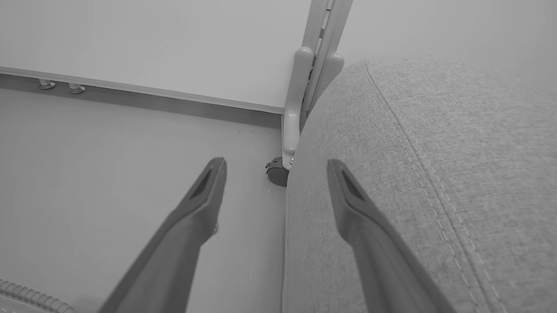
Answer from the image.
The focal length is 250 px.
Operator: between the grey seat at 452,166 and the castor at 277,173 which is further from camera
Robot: the castor
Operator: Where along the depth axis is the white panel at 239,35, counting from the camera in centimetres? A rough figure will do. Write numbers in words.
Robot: fifty-two centimetres
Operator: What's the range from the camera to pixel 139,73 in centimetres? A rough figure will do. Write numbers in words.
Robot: fifty-eight centimetres
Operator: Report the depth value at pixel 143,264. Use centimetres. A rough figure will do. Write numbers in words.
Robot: six centimetres
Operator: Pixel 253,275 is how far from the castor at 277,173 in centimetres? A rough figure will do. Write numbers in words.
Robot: twenty centimetres
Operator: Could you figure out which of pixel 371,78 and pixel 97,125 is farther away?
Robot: pixel 97,125
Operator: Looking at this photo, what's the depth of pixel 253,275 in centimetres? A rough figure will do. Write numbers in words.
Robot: forty-one centimetres
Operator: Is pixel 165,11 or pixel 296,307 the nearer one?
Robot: pixel 296,307
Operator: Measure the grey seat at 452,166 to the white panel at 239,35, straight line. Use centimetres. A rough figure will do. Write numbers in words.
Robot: forty-nine centimetres
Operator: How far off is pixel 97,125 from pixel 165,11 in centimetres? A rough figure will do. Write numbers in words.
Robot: thirty-two centimetres
